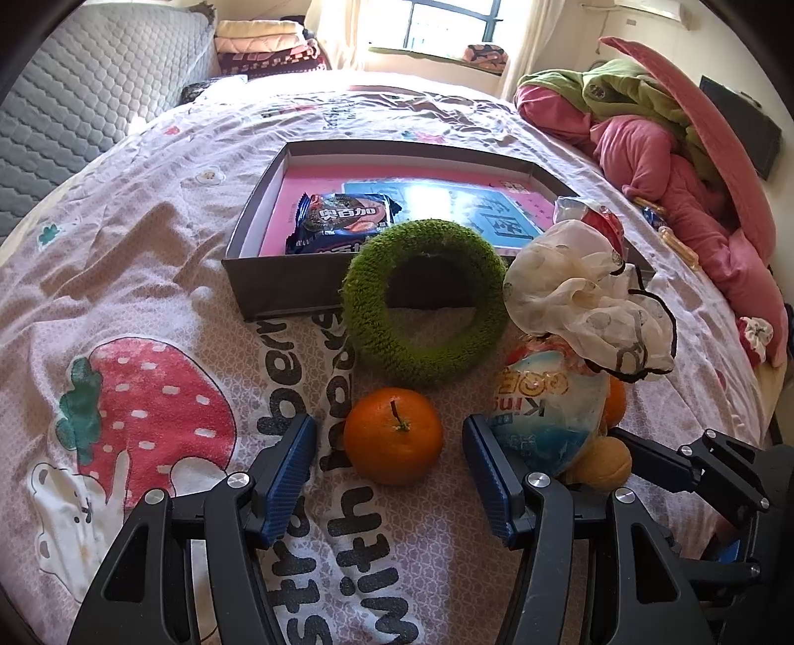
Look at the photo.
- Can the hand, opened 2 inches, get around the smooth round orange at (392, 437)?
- Yes.
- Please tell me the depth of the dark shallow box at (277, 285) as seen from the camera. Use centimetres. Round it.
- Approximately 14 centimetres.
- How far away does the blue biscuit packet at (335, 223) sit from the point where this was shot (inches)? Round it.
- Approximately 6 inches.
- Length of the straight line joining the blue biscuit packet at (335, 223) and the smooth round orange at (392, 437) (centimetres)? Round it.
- Approximately 12 centimetres.
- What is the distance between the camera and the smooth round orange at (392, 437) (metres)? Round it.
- Approximately 0.10 metres.
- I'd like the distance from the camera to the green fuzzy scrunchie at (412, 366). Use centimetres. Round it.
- Approximately 12 centimetres.
